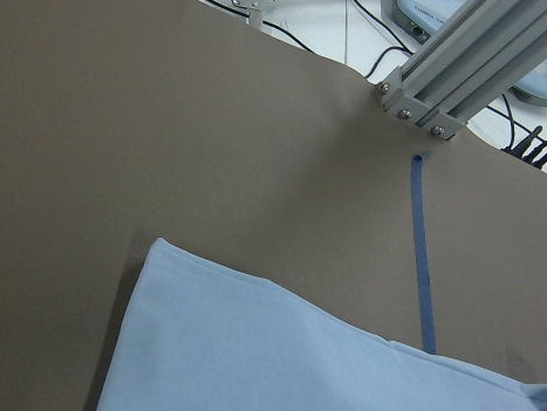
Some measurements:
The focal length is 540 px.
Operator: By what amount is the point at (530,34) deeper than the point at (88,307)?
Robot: 0.110 meters
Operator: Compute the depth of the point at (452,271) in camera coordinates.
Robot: 0.377 meters
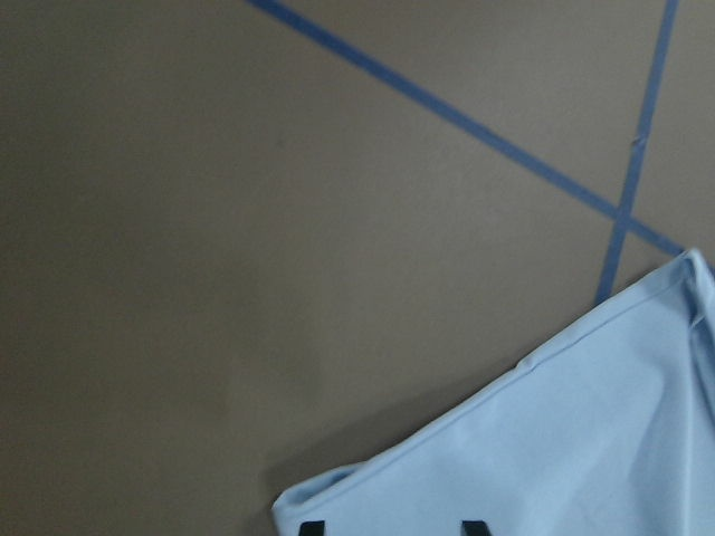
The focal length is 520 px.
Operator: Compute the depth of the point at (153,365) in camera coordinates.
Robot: 0.209 meters
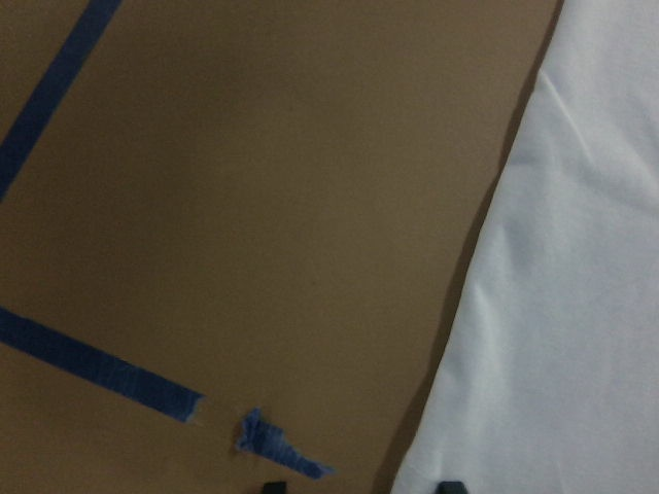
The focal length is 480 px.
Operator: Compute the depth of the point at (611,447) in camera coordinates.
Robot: 0.165 meters
